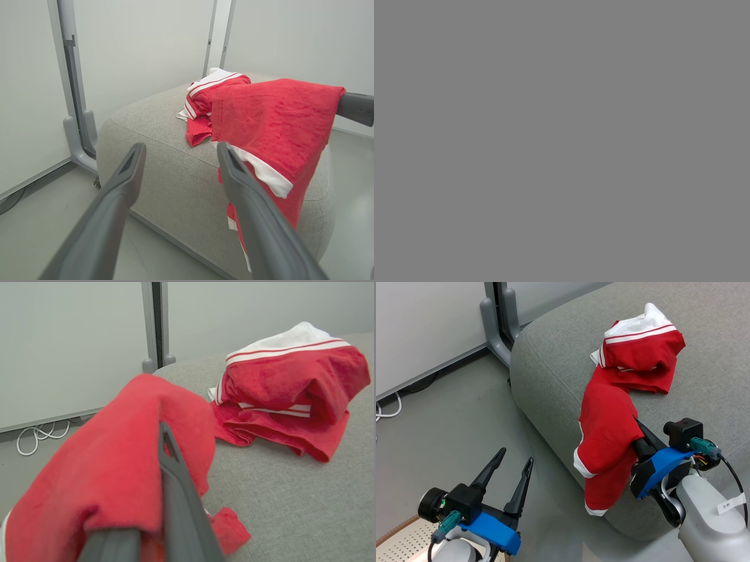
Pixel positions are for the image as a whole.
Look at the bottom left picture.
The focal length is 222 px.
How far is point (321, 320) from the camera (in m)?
0.816
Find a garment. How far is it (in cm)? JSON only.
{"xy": [288, 396], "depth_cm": 21.6}
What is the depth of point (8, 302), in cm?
57.1
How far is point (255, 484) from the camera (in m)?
0.230
